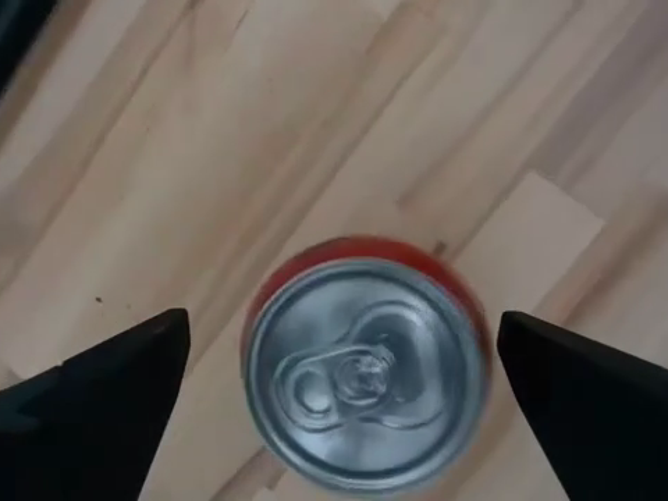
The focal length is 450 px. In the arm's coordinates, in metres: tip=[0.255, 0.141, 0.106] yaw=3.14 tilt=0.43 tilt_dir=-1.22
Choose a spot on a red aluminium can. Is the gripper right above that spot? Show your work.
Red aluminium can: at (365, 341)
Going straight down, the gripper lands at: (349, 333)
Offset right in the picture ≈ 0.004 m
Offset up in the picture ≈ 0.000 m
Picture right, in the arm's axes = (cos(yaw), sin(yaw)) = (cos(3.14), sin(3.14)) = (-1.000, 0.002)
Picture up, in the arm's axes = (-sin(yaw), cos(yaw)) = (-0.002, -1.000)
Move = offset right * picture right + offset up * picture up = 0.004 * (-1.000, 0.002) + 0.000 * (-0.002, -1.000) = (-0.004, 0.000) m
Goal = tip + move = (0.255, 0.141) + (-0.004, 0.000) = (0.251, 0.141) m
Distance to move = sqrt((-0.004)^2 + 0.000^2) = 0.004 m
Lined up (within 0.02 m)? 0.004 < 0.02, so yes
